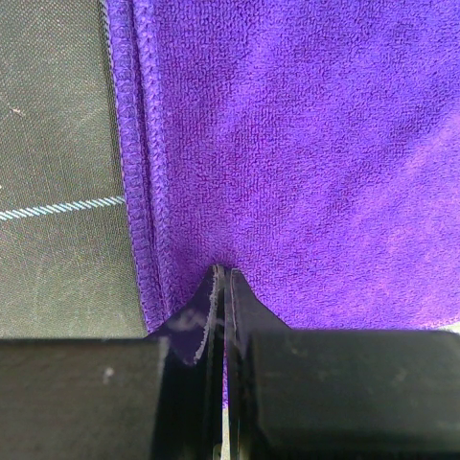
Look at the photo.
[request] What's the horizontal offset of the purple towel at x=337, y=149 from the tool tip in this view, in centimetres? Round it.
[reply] right 4 centimetres
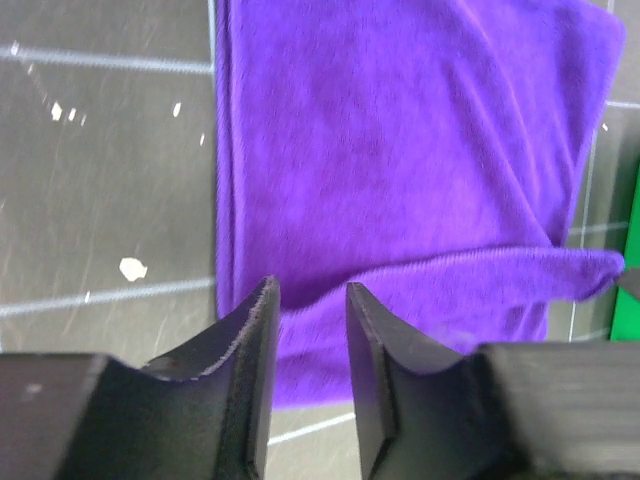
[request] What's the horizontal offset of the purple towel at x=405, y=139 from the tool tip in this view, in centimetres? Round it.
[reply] right 6 centimetres
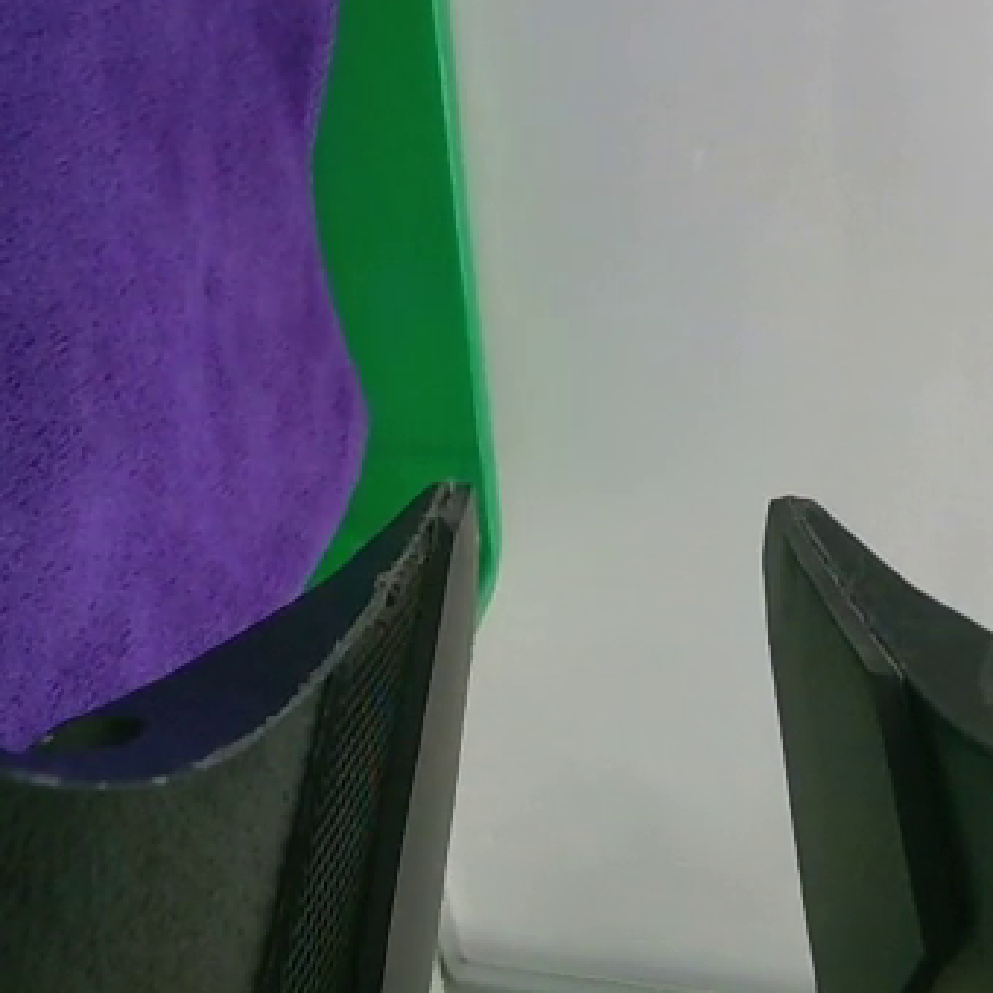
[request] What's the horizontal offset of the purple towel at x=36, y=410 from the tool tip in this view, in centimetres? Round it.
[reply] left 8 centimetres
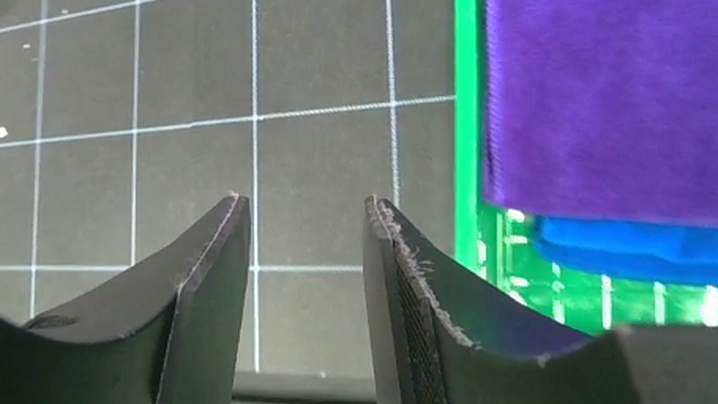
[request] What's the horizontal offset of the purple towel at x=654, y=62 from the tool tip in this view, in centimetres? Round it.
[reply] right 17 centimetres
